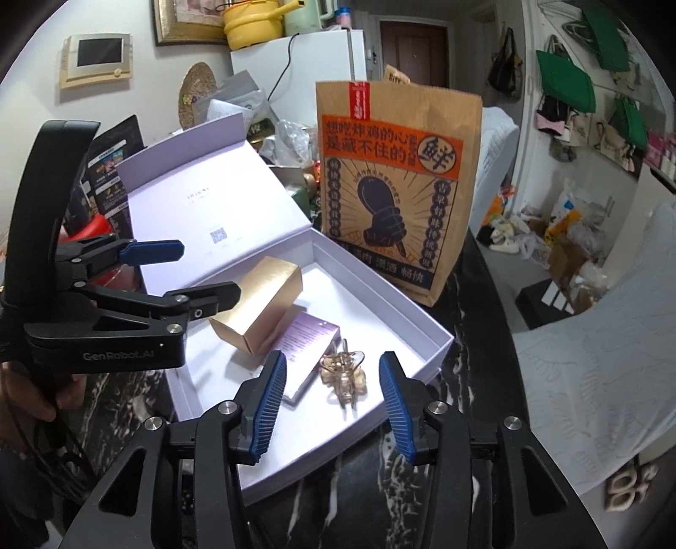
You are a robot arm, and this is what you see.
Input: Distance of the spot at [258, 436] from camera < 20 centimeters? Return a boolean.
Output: true
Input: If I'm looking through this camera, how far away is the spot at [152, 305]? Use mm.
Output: 101 millimeters
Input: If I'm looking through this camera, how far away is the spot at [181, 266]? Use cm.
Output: 26.9 centimeters
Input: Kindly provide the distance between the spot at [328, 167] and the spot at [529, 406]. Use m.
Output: 0.595 meters
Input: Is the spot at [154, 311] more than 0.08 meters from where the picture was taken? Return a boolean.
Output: true
